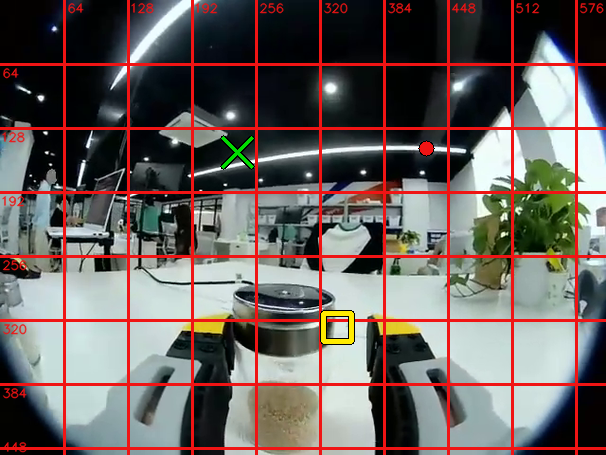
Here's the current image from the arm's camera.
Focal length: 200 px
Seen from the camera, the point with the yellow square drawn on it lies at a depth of 1.0 feet.
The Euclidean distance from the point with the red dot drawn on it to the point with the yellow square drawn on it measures 12.1 feet.
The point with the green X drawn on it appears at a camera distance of 14.0 feet.
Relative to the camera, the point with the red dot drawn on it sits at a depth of 9.3 feet.
